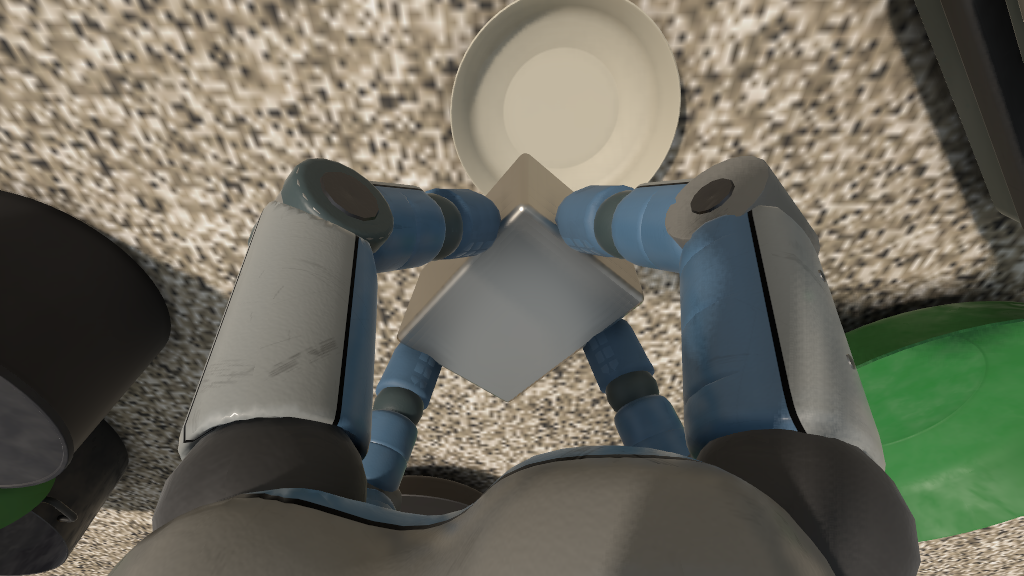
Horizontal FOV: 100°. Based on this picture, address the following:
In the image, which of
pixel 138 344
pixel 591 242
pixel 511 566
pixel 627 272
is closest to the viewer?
pixel 511 566

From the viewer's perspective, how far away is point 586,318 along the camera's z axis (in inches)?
6.27

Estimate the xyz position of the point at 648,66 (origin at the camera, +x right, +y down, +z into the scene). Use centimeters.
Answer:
(14.2, -23.0, 44.4)

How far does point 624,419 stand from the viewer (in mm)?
147

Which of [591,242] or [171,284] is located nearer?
[591,242]

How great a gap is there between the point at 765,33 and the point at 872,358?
16.24 inches

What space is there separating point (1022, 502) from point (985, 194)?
622 mm

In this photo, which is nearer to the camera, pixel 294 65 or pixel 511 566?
pixel 511 566

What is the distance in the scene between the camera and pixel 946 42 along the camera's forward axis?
39.5 cm

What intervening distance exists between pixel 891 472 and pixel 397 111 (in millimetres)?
1123

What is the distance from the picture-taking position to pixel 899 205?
0.553 m

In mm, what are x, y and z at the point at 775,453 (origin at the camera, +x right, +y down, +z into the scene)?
(29, 18, 47)

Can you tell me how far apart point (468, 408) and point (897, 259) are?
2.343 ft

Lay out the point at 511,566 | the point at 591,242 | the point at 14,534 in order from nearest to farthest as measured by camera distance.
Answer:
1. the point at 511,566
2. the point at 591,242
3. the point at 14,534

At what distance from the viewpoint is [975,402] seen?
760mm

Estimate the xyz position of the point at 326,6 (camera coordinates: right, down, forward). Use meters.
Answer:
(-0.189, -0.287, 0.436)

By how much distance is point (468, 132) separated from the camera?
1.577 feet

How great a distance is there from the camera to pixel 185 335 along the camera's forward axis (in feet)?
2.350

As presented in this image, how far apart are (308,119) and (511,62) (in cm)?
24.7

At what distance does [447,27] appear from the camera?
445 mm

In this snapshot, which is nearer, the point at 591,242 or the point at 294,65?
the point at 591,242

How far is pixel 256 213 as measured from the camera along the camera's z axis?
22.76 inches

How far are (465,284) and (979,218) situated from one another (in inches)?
29.83
